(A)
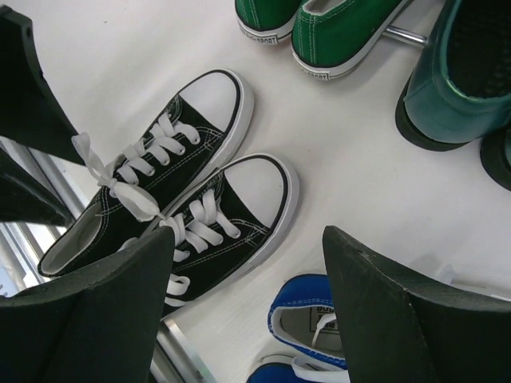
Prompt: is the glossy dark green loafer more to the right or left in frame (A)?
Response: right

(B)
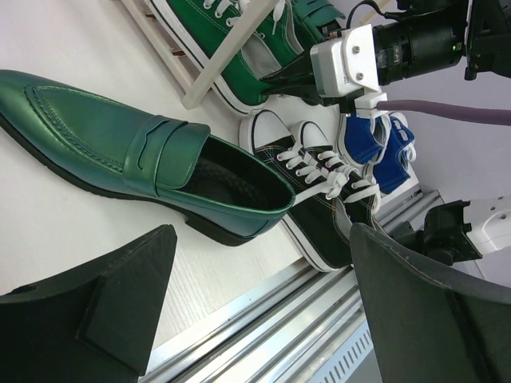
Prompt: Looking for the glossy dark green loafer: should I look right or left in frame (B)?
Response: left

